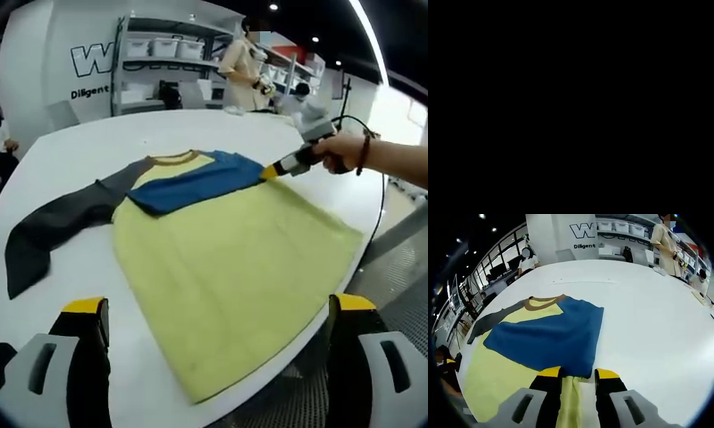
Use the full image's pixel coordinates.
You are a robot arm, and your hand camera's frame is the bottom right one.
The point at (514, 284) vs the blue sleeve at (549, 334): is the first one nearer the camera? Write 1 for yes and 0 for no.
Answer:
0
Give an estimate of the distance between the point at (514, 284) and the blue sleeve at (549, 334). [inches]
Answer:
23.9 in
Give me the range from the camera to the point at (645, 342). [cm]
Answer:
13.2 cm
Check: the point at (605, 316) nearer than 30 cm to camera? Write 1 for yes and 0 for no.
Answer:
1
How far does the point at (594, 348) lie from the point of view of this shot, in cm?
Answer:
13.3 cm
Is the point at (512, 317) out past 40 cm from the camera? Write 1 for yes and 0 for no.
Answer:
0
